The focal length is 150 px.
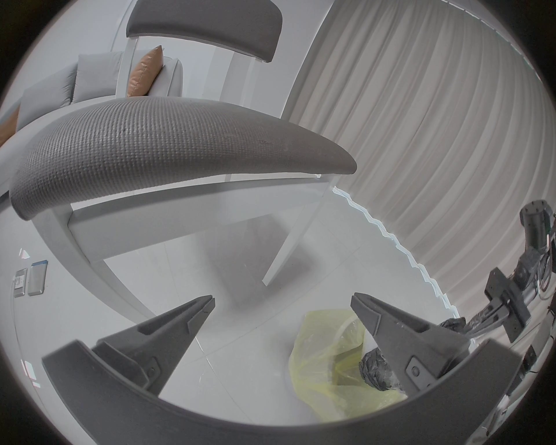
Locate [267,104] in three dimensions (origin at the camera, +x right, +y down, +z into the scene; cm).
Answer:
(-13.8, -145.5, 152.9)

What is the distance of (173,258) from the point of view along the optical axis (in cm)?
43.0

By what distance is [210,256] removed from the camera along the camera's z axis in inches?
19.39

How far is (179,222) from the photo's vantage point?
0.109m

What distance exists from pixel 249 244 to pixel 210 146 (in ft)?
1.783

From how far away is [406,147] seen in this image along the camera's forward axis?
0.937 meters

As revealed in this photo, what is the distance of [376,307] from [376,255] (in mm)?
1010

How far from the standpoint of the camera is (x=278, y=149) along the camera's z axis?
9.9cm

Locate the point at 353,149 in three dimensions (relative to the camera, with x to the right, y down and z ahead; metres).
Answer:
(0.722, -0.720, 1.274)

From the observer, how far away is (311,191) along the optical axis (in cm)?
22.6

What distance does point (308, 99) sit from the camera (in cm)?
143.2

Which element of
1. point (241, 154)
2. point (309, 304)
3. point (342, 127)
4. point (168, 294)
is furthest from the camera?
point (342, 127)

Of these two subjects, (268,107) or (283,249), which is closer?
(283,249)

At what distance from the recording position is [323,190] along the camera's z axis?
0.250m

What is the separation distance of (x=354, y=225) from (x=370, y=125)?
0.943 m

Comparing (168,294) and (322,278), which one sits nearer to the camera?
(168,294)

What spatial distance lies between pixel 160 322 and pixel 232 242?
53.7 cm

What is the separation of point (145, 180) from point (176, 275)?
45.9 cm

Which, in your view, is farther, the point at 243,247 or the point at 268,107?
the point at 268,107

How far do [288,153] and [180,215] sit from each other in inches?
3.79

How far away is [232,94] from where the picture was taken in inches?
48.26

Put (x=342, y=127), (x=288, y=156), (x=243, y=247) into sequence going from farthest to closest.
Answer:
(x=342, y=127) → (x=243, y=247) → (x=288, y=156)

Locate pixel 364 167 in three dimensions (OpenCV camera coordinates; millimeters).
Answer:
(806, -530, 1255)
